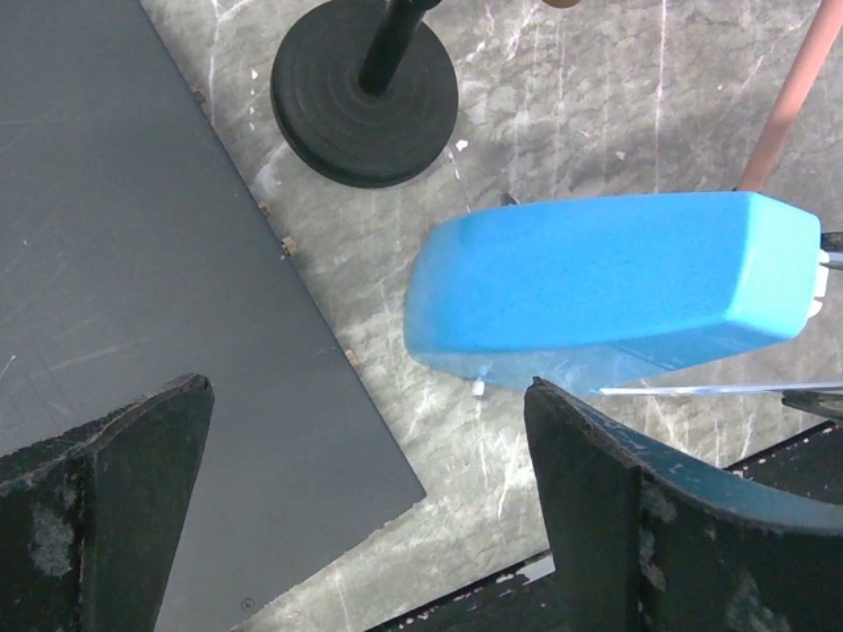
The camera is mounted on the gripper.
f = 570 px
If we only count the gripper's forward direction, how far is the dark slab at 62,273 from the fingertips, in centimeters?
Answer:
~9.5 centimeters
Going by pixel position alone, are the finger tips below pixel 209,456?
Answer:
No
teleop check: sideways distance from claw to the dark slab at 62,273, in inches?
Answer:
Left 5.6 inches
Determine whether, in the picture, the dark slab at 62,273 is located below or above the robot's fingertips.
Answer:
Above
